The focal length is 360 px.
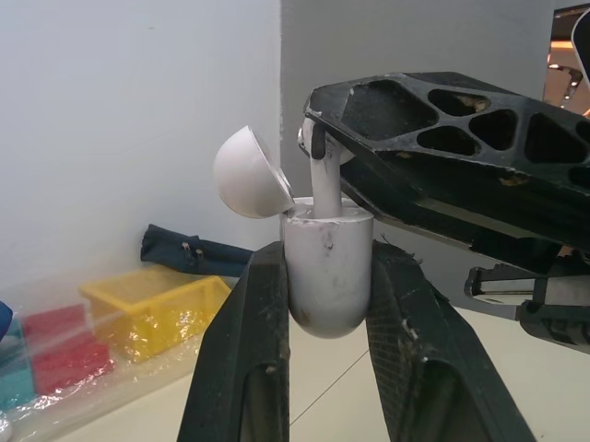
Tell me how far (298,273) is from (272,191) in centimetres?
2.0

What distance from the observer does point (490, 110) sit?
64 mm

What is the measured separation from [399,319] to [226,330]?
3.1 centimetres

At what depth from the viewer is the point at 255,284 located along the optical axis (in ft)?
0.24

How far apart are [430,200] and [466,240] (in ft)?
0.10

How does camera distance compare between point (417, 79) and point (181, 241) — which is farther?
point (181, 241)

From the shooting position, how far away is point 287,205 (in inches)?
3.34

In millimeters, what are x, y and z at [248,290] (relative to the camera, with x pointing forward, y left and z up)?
(71, 10, -13)

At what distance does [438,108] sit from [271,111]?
2.808 ft

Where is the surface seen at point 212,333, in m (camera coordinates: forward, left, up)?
(0.066, 0.016, -0.020)

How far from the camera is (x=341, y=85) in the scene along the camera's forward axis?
0.245ft

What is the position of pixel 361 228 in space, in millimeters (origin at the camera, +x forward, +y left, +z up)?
(74, -13, -1)

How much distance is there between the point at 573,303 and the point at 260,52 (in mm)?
881

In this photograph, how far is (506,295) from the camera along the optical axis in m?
0.12

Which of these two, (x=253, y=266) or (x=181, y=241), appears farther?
(x=181, y=241)

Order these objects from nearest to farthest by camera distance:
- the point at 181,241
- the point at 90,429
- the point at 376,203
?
the point at 376,203 < the point at 90,429 < the point at 181,241

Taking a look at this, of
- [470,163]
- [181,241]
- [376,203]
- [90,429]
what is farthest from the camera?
[181,241]

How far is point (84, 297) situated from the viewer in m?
0.51

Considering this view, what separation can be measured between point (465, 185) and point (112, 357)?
0.45m

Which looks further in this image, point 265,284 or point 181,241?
point 181,241

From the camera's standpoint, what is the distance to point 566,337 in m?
0.09

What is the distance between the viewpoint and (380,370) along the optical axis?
0.242 ft

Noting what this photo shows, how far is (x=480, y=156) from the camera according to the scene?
6.1cm
